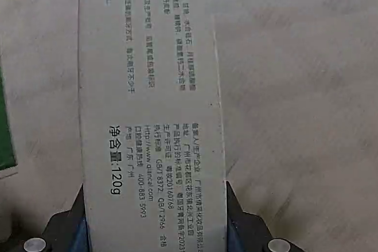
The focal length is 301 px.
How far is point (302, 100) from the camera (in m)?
0.187
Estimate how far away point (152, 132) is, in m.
0.099
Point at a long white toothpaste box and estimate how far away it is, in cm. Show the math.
Position in the image: (150, 83)
Edge pixels: (81, 149), (224, 141)
Apparent size = sqrt((224 - 81)^2 + (149 - 141)^2) = 143 px
Real size: about 4.9 cm
Depth = focal length * real size / apparent size = 301 * 4.9 / 143 = 10.3 cm
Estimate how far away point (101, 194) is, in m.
0.100
